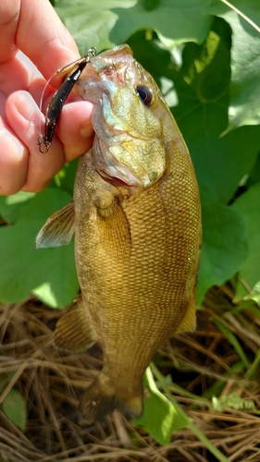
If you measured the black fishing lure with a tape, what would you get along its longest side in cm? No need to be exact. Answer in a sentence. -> It's 5 cm long.
